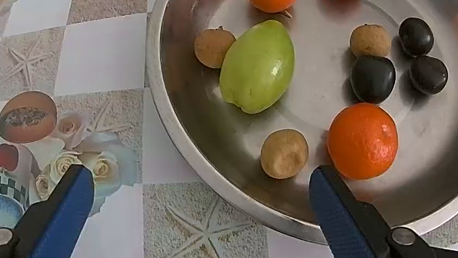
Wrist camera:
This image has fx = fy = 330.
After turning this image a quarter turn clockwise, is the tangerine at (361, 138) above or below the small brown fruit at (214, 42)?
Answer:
below
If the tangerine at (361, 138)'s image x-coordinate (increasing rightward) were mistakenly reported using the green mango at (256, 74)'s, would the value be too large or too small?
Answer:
too small
